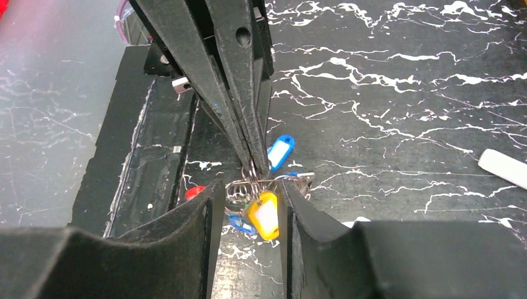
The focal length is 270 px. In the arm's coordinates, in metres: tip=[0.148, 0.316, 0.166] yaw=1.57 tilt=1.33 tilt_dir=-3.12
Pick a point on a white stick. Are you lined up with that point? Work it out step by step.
White stick: at (504, 166)
Where the gripper would land, going straight down: (269, 232)
Error right in the picture ~ 0.246 m
Error up in the picture ~ 0.057 m
Picture right, in the arm's axes = (cos(yaw), sin(yaw)) = (cos(1.57), sin(1.57)) = (0.001, 1.000)
Picture up, in the arm's axes = (-sin(yaw), cos(yaw)) = (-1.000, 0.001)
Move = error right * picture right + error up * picture up = 0.246 * (0.001, 1.000) + 0.057 * (-1.000, 0.001) = (-0.057, 0.246) m
Goal = tip + move = (0.148, 0.316) + (-0.057, 0.246) = (0.091, 0.562) m
Length of the move = sqrt((-0.057)**2 + 0.246**2) = 0.253 m
Lined up (within 0.02 m)? 0.253 >= 0.02, so no
